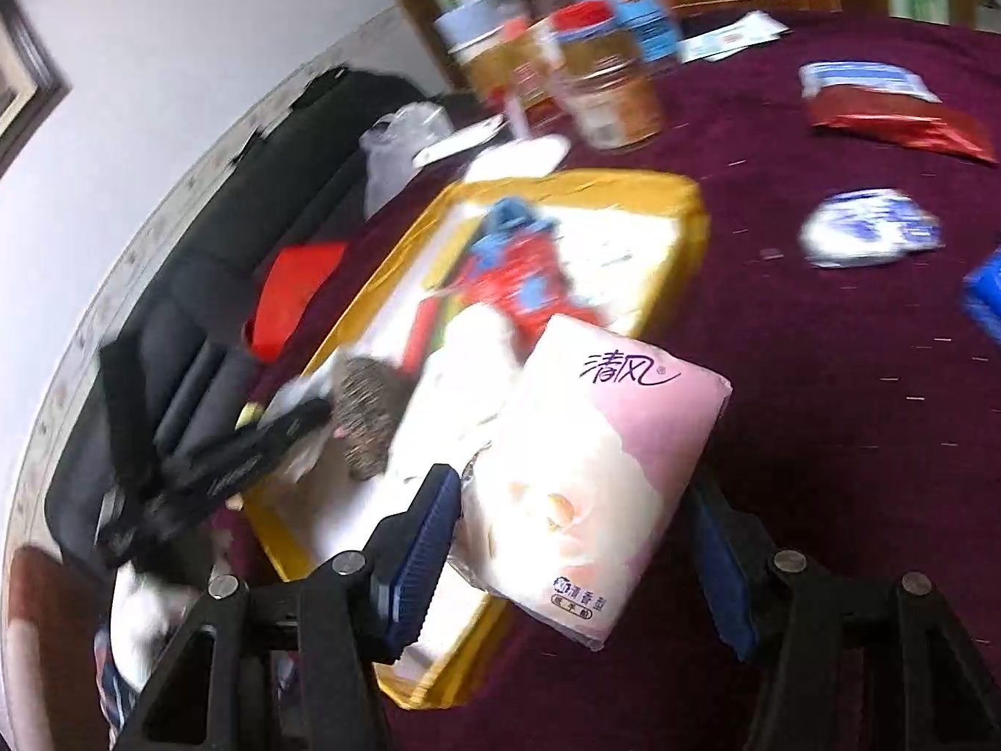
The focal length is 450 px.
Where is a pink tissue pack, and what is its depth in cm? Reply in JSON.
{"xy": [572, 493], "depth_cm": 10.1}
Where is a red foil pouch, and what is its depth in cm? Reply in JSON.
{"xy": [917, 124], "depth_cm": 24.1}
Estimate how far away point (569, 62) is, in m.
0.318
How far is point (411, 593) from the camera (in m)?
0.075
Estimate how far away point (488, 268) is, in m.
0.280
